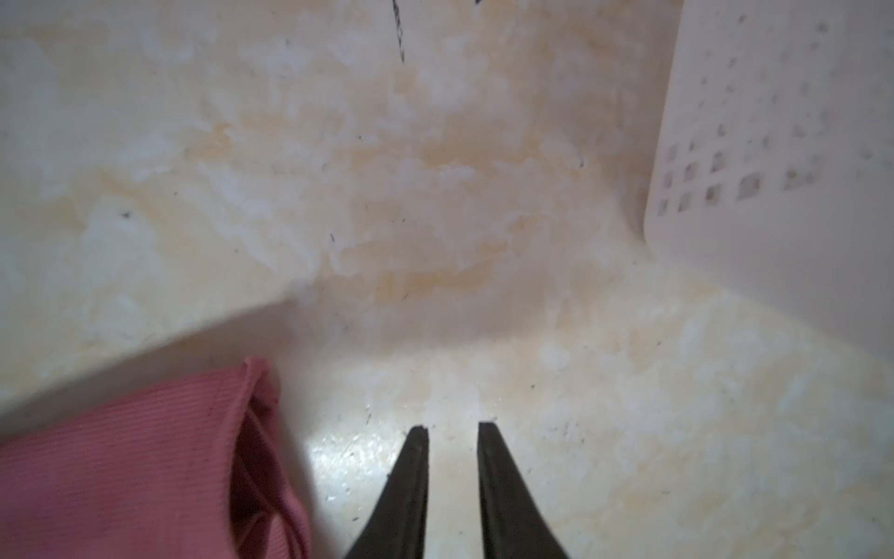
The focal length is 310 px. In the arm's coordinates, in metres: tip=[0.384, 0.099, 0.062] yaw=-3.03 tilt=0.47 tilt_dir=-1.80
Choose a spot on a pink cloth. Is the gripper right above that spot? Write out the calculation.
Pink cloth: at (156, 476)
Going straight down, the gripper lands at: (431, 390)
Offset right in the picture ≈ -0.096 m
Offset up in the picture ≈ -0.013 m
Picture right, in the arm's axes = (cos(yaw), sin(yaw)) = (cos(-3.03), sin(-3.03)) = (-0.994, -0.111)
Picture up, in the arm's axes = (-sin(yaw), cos(yaw)) = (0.111, -0.994)
Move = offset right · picture right + offset up · picture up = -0.096 · (-0.994, -0.111) + (-0.013) · (0.111, -0.994) = (0.094, 0.024) m
New position = tip + move = (0.384, 0.099) + (0.094, 0.024) = (0.478, 0.123) m
Distance to move = √(0.094² + 0.024²) = 0.097 m
Lined up (within 0.02 m)? 0.097 ≥ 0.02, so no
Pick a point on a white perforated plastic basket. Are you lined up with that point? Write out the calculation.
White perforated plastic basket: at (771, 206)
Going straight down, the gripper lands at: (431, 390)
Offset right in the picture ≈ 0.084 m
Offset up in the picture ≈ 0.067 m
Picture right, in the arm's axes = (cos(yaw), sin(yaw)) = (cos(-3.03), sin(-3.03)) = (-0.994, -0.111)
Picture up, in the arm's axes = (-sin(yaw), cos(yaw)) = (0.111, -0.994)
Move = offset right · picture right + offset up · picture up = 0.084 · (-0.994, -0.111) + 0.067 · (0.111, -0.994) = (-0.076, -0.076) m
New position = tip + move = (0.384, 0.099) + (-0.076, -0.076) = (0.308, 0.023) m
Distance to move = √((-0.076)² + (-0.076)²) = 0.107 m
Lined up (within 0.02 m)? 0.107 ≥ 0.02, so no
